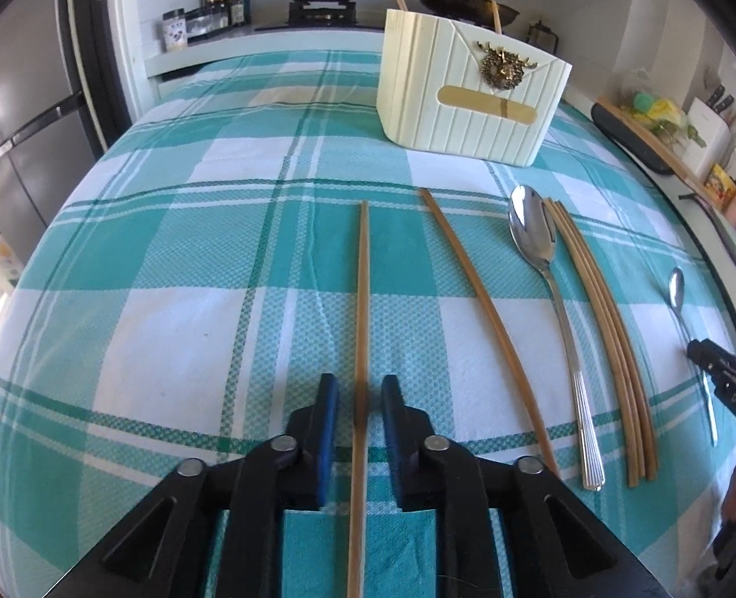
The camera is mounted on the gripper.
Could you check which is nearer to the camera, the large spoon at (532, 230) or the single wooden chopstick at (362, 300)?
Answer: I'd say the single wooden chopstick.
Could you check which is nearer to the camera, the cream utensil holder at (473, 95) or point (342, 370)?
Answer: I'd say point (342, 370).
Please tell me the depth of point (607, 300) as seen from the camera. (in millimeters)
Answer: I'd say 171 mm.
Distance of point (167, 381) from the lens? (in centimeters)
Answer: 11.6 cm or so.
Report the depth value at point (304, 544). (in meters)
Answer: Approximately 0.087 m.
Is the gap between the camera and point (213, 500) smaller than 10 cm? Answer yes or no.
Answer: yes
